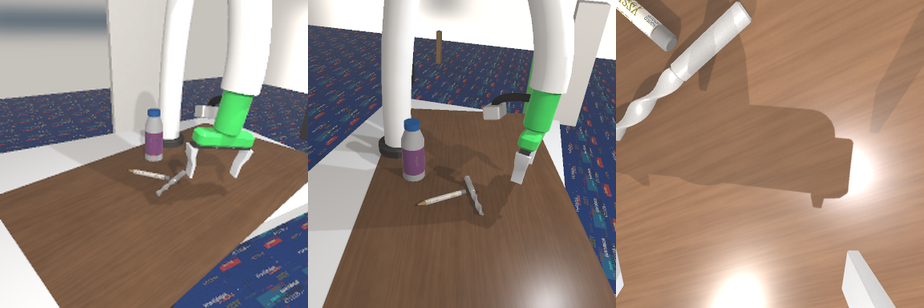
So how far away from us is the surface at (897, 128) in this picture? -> About 0.132 m.
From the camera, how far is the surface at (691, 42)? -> Its depth is about 0.133 m.
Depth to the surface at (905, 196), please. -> That's 0.141 m.
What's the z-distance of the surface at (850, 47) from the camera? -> It's roughly 0.125 m from the lens.
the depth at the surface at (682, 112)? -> I'd say 0.144 m.
